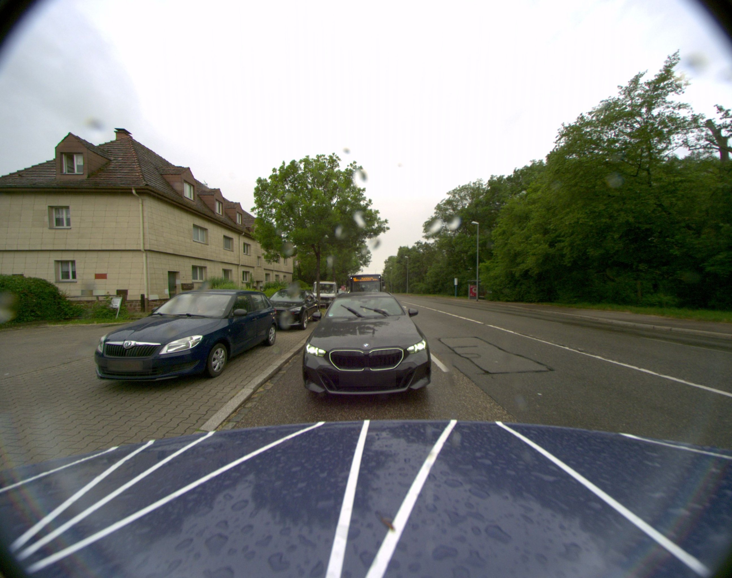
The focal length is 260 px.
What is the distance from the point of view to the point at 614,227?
44.9 ft

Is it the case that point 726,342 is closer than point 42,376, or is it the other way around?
point 42,376

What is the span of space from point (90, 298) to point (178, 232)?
515 centimetres

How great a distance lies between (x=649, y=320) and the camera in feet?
41.5

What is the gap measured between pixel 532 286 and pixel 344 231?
22.2 metres

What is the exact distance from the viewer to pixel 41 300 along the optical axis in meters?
10.8

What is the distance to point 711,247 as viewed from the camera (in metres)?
12.0

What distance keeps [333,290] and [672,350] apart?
1755 cm

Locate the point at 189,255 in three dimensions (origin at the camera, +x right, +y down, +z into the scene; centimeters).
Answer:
(-1101, -224, 1590)

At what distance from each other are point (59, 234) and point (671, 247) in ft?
106

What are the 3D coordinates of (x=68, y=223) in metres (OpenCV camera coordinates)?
(-15.53, -3.54, 13.33)

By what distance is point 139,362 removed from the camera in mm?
3461

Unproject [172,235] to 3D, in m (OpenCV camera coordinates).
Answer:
(-11.01, -3.18, 14.52)

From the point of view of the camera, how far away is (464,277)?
4671cm

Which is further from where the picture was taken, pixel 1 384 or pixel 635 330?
pixel 635 330

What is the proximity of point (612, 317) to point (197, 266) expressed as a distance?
2508 cm

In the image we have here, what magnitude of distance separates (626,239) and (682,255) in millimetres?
3048

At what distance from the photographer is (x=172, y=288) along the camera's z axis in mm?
15031

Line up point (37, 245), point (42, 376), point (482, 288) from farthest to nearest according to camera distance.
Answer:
point (482, 288)
point (37, 245)
point (42, 376)

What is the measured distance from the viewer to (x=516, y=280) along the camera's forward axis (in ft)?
93.6

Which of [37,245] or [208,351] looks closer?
[208,351]

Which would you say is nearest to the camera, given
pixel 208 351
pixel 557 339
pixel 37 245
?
pixel 208 351

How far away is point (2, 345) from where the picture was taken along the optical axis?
7.39m
